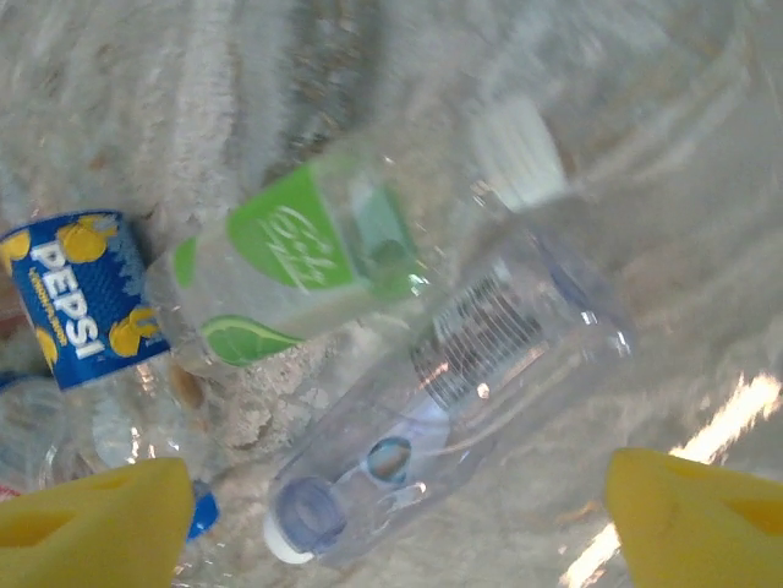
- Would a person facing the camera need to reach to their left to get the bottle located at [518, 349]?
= yes
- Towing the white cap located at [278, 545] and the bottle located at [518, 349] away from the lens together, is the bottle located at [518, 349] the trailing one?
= yes
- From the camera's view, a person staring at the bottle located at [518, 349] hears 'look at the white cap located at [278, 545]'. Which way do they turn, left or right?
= left
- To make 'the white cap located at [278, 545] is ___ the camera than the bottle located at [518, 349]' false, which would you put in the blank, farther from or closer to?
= closer to
